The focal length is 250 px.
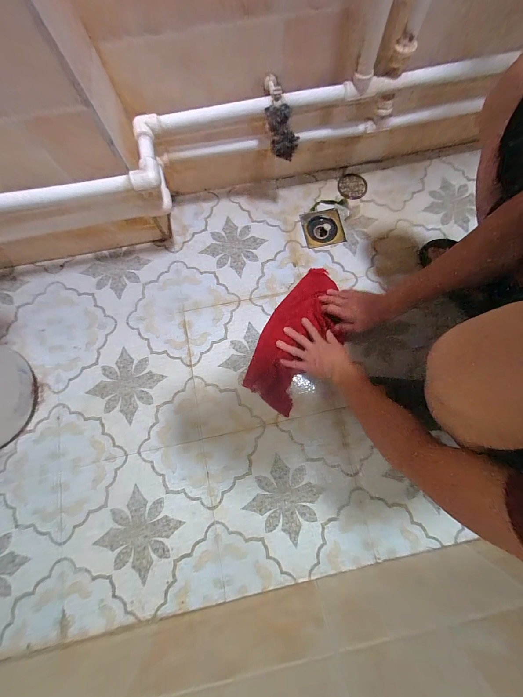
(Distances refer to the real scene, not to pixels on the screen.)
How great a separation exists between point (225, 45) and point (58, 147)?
31.5 centimetres

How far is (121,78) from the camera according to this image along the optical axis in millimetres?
419

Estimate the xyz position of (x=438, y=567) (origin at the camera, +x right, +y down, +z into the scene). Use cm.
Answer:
(31.2, 38.7, 44.4)

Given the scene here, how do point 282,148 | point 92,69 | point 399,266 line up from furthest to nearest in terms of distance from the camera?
point 399,266 → point 282,148 → point 92,69

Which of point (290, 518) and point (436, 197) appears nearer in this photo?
point (290, 518)

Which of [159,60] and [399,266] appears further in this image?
[399,266]

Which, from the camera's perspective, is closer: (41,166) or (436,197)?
(41,166)

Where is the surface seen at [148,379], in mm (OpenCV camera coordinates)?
(-254, 70, 565)

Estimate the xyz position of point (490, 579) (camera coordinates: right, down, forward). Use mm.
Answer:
(364, 368, 400)

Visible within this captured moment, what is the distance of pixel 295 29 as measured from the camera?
42.0 centimetres

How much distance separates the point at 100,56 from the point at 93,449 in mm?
680

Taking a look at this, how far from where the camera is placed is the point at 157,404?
552mm

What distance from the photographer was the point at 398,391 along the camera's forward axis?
529 mm

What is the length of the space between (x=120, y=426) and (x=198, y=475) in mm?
199

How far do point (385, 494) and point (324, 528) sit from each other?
14.2 cm

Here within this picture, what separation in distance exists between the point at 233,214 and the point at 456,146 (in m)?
0.620

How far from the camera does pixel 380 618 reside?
14.81 inches

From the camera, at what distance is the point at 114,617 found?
461 mm

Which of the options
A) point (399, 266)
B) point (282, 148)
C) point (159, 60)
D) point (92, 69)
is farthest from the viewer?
point (399, 266)

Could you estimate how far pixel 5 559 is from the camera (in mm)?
479

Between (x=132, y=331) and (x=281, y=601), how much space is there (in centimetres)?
61.2

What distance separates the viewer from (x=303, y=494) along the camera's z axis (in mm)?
518

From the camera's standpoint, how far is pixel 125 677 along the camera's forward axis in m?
0.377
